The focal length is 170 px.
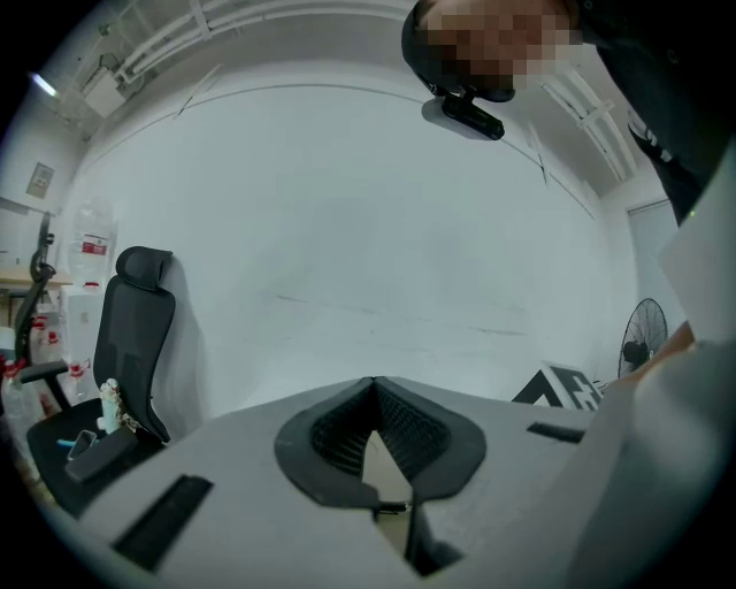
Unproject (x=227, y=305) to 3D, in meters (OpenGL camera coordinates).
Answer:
(-0.507, -0.046, -0.512)

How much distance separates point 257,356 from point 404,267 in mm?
596

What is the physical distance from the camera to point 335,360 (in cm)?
54.5

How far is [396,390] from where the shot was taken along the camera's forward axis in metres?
0.088

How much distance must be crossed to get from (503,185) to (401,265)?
27.95 inches

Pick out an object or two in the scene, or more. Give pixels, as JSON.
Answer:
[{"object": "floor fan", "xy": [644, 335]}, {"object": "black office chair", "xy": [131, 328]}]

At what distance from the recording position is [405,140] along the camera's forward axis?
606 millimetres

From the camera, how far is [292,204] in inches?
21.67

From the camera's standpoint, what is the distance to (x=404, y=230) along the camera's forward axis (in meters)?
0.589

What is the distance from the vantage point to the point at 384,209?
1.917 feet

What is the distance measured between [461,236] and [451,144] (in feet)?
1.614

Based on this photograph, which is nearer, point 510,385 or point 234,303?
point 234,303

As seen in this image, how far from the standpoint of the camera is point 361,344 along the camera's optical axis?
1.827 ft

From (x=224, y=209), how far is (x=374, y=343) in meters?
0.762

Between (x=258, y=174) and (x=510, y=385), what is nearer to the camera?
(x=258, y=174)

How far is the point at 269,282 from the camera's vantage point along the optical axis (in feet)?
1.751

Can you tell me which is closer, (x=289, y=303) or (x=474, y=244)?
(x=289, y=303)

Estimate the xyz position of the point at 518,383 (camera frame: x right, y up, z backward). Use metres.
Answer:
(0.710, -0.439, -0.622)
